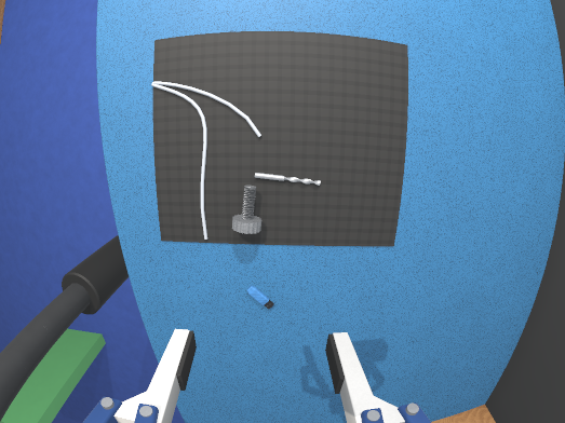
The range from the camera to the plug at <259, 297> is 42.2cm.
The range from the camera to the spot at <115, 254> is 50.5cm.
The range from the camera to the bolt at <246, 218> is 36.8cm.
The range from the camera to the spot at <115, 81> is 33.7cm.
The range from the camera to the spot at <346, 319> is 44.7cm.
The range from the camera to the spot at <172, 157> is 36.9cm.
